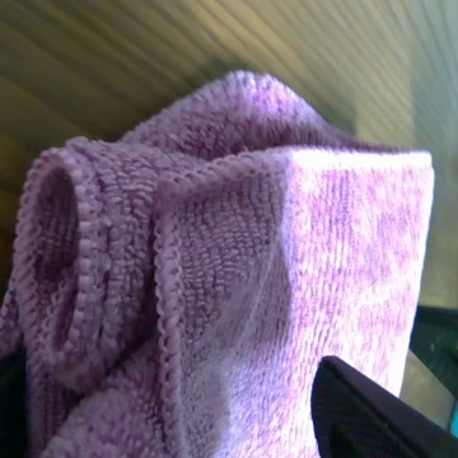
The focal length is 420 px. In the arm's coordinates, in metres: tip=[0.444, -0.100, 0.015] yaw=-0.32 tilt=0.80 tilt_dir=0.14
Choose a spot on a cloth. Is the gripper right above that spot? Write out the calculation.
Cloth: pixel (220, 233)
Going straight down, the gripper lands at: (164, 375)
Gap right in the image ≈ 0.013 m
Gap up in the image ≈ 0.033 m
Image right, in the arm's axes = (cos(yaw), sin(yaw)) = (cos(-0.32), sin(-0.32)) = (0.949, -0.315)
Image up, in the arm's axes = (-sin(yaw), cos(yaw)) = (0.315, 0.949)
Move = gap right × image right + gap up × image up = 0.013 × (0.949, -0.315) + 0.033 × (0.315, 0.949) = (0.023, 0.027) m
New position = tip + move = (0.444, -0.100) + (0.023, 0.027) = (0.467, -0.073) m
Distance to move = √(0.023² + 0.027²) = 0.035 m
Lined up (within 0.02 m)? 0.035 ≥ 0.02, so no
